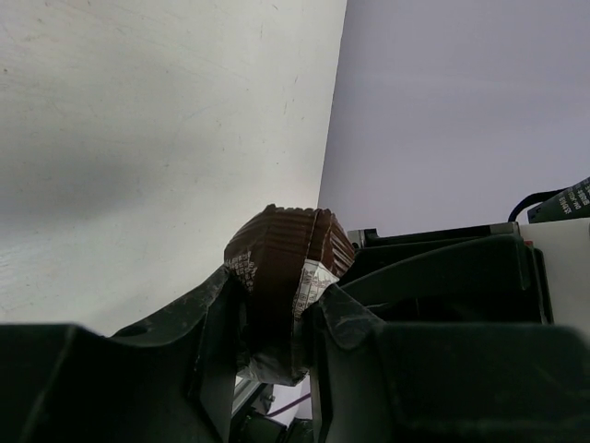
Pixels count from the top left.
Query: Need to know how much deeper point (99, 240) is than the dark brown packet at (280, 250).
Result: Behind the dark brown packet at (280, 250), at a greater camera distance, sits point (99, 240), by 125 mm.
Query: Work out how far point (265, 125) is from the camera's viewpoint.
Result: Seen from the camera, point (265, 125) lies at a depth of 411 mm.
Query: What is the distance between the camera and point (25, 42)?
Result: From where the picture was taken, point (25, 42) is about 173 mm away.
